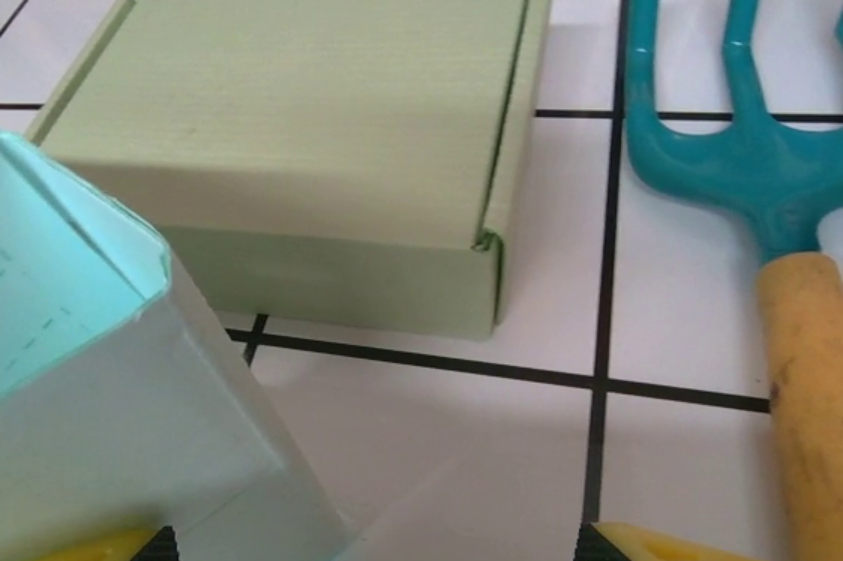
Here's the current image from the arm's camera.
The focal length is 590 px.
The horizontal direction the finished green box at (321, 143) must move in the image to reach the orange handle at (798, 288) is right.
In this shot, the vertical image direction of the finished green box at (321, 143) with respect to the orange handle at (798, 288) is up.
